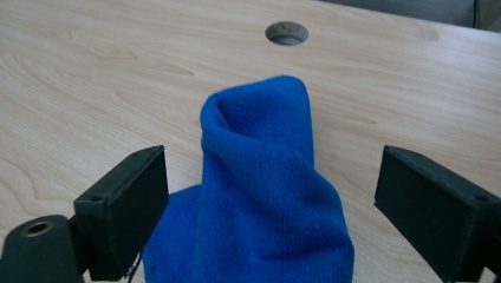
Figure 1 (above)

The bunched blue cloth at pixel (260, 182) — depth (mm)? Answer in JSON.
{"result_mm": 121}
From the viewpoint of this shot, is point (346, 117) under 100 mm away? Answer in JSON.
{"result": false}
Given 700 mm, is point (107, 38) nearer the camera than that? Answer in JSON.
{"result": true}
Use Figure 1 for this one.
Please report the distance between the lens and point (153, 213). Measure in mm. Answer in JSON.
{"result_mm": 86}
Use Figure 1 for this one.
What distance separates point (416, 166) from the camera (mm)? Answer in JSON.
{"result_mm": 78}
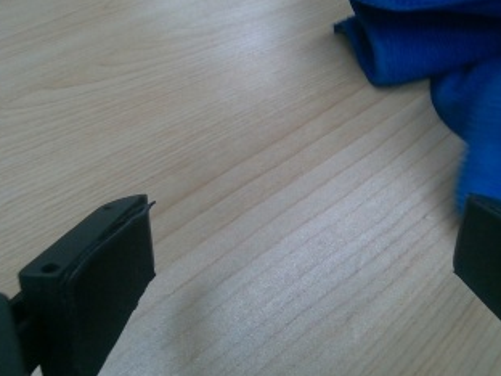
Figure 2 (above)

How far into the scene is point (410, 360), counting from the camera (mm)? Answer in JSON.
{"result_mm": 108}
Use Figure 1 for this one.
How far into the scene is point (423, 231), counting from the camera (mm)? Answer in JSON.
{"result_mm": 75}
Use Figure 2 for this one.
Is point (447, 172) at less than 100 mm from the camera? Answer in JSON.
{"result": false}
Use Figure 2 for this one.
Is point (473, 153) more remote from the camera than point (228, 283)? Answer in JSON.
{"result": true}
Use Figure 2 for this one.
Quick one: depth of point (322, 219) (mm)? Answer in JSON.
{"result_mm": 136}
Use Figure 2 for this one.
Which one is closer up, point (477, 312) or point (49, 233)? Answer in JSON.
{"result": "point (477, 312)"}
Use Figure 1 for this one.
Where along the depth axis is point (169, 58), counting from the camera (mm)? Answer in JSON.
{"result_mm": 275}
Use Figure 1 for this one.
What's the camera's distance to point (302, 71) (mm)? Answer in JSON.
{"result_mm": 256}
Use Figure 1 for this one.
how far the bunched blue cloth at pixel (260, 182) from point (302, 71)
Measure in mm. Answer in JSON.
{"result_mm": 169}
